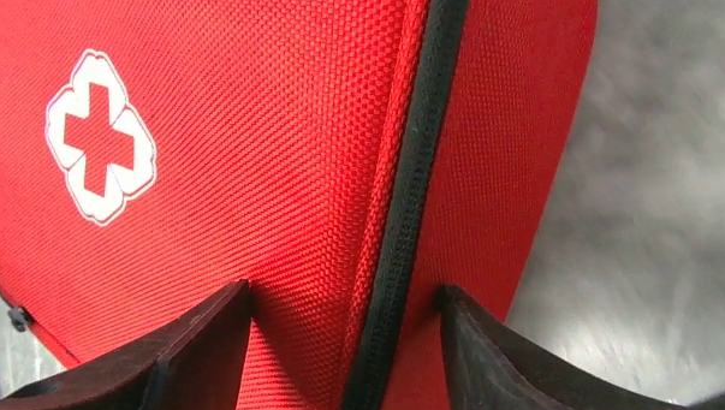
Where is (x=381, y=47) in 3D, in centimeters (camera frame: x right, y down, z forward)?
(0.4, -3.0, 10.0)

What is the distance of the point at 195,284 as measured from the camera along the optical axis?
0.15 m

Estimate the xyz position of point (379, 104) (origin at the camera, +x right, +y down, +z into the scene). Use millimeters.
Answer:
(3, -20, 103)

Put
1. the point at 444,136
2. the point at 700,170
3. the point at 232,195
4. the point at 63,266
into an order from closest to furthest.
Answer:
the point at 444,136, the point at 232,195, the point at 700,170, the point at 63,266

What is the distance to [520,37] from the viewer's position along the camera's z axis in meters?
0.13

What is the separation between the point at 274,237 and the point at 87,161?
100 mm

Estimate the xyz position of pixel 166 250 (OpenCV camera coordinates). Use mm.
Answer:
(-60, 14, 158)

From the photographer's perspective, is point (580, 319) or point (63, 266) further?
point (63, 266)

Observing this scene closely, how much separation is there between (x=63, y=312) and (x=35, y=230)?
39mm

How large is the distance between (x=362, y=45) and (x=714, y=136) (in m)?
0.11

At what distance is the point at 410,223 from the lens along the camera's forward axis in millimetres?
108

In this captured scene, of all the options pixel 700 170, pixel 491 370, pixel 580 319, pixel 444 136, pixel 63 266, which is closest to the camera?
pixel 491 370

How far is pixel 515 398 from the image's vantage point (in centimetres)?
7.3

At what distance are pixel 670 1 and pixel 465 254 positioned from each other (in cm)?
9.8

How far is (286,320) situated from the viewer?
12.7 cm

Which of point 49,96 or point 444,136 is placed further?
point 49,96

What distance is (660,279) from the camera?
16.2 cm

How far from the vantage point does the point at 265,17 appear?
4.57 inches

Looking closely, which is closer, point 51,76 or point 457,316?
point 457,316

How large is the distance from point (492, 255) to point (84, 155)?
0.14 metres

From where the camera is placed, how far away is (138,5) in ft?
0.48

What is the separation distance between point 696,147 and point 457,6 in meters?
0.10

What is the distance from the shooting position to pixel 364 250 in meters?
0.11
